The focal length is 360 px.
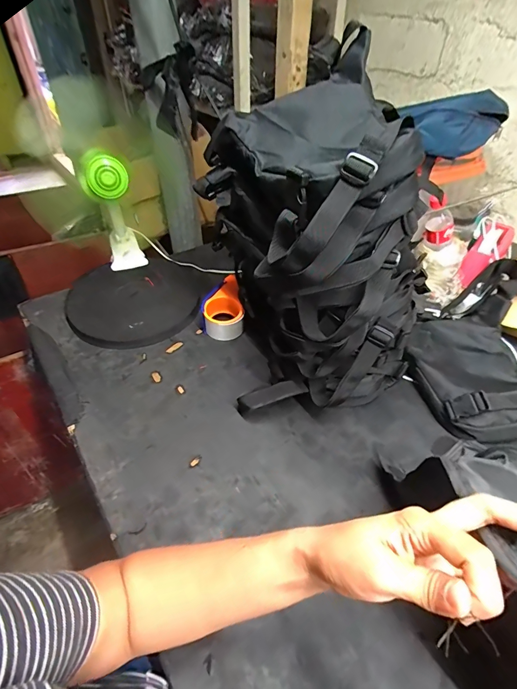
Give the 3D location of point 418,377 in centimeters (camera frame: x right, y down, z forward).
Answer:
(28.2, 5.9, 63.0)

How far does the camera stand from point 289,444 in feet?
1.841

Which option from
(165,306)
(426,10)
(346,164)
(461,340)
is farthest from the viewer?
(426,10)

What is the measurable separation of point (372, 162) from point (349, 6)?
132.7cm

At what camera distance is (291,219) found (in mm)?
403

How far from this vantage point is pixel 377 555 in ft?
0.713

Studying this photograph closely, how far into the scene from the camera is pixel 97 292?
30.41 inches

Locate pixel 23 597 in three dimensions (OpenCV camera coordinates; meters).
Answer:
(-0.151, 0.162, 0.229)

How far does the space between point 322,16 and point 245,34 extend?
41.5cm

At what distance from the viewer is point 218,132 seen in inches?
19.97

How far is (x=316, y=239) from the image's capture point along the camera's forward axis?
36.8cm

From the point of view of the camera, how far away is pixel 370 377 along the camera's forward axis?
577 millimetres

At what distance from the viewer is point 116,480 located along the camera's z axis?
0.507 meters

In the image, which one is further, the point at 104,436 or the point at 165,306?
the point at 165,306

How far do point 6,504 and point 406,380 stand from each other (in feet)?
4.368

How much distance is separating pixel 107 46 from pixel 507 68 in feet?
6.195

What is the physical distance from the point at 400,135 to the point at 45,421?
3.716 ft

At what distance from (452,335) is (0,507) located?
144.7cm

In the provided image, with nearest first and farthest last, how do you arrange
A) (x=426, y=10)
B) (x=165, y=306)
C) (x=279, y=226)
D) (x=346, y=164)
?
(x=346, y=164)
(x=279, y=226)
(x=165, y=306)
(x=426, y=10)

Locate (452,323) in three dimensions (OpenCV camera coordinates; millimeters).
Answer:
(378, -40, 698)

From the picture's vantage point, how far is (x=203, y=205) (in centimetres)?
129.8

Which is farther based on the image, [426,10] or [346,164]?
[426,10]

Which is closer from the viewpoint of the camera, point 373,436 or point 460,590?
point 460,590
